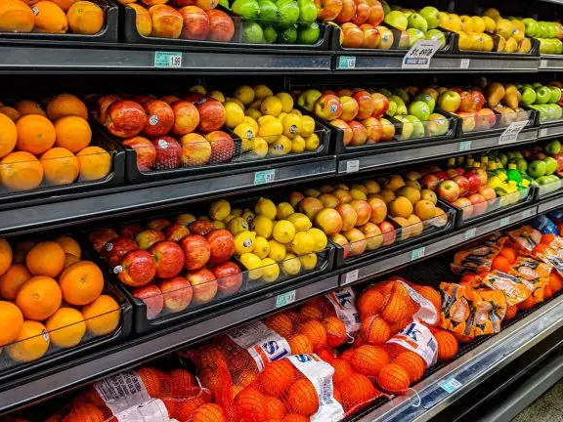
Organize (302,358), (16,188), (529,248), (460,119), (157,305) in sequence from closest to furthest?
(16,188), (157,305), (302,358), (460,119), (529,248)

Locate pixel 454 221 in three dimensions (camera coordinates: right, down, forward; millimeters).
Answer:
(853, 51, 2694)

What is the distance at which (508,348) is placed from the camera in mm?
2497

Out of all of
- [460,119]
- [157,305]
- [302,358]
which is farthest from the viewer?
[460,119]

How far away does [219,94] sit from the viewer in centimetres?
190

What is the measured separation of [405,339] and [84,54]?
5.41 ft

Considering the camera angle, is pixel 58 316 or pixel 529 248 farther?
pixel 529 248

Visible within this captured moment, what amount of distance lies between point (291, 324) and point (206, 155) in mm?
880

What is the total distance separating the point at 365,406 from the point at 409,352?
1.04 ft

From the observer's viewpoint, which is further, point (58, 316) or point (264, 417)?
point (264, 417)

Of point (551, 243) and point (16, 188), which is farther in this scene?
point (551, 243)

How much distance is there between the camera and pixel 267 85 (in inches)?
94.4

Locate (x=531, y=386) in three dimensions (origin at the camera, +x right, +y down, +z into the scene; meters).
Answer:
(1.26, 0.89, 2.78)

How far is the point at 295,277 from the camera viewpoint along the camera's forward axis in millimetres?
1976

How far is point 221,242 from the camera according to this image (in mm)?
1773

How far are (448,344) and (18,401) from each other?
5.64ft

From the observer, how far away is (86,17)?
1.28 meters

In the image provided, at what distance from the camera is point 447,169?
303 centimetres

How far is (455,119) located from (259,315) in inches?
56.5

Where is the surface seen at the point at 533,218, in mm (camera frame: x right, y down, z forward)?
(1653, 48, 3627)

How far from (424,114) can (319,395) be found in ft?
4.71

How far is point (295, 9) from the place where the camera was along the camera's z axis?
1.84 m

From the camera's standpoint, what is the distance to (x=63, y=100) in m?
1.49
